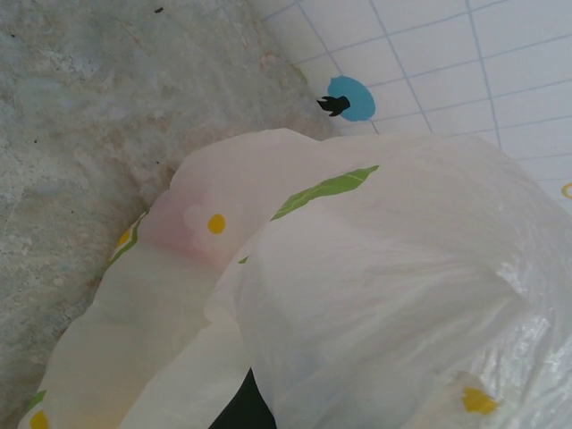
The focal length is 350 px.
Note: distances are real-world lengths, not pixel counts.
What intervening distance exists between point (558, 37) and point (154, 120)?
0.391 metres

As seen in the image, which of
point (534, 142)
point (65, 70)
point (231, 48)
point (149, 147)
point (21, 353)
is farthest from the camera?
point (534, 142)

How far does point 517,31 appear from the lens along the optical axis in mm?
346

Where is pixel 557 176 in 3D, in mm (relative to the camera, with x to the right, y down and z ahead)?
(415, -60, 528)

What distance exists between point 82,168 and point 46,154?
0.070 ft

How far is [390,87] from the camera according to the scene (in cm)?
44.6

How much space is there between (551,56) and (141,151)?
41.4cm

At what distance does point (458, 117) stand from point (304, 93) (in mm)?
212

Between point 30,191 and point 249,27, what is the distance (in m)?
0.266

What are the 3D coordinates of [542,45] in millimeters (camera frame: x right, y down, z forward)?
(261, -174, 352)

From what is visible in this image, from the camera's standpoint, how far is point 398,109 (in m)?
0.479

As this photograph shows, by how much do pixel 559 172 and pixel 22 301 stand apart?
25.75 inches

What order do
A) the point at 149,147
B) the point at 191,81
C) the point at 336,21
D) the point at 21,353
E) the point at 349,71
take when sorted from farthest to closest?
1. the point at 349,71
2. the point at 336,21
3. the point at 191,81
4. the point at 149,147
5. the point at 21,353

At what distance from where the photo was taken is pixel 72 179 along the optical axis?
0.219 m

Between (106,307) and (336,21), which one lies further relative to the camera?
(336,21)

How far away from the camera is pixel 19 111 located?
7.78 inches

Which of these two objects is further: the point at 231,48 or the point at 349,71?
the point at 349,71

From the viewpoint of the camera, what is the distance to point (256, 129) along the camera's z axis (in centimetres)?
36.6

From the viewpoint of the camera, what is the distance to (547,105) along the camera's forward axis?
1.363ft

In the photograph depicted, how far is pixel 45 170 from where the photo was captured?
207 mm

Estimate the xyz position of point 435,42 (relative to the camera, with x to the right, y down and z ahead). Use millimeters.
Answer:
(163, -188, 375)

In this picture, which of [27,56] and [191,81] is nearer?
[27,56]

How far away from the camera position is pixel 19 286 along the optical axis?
0.195 metres
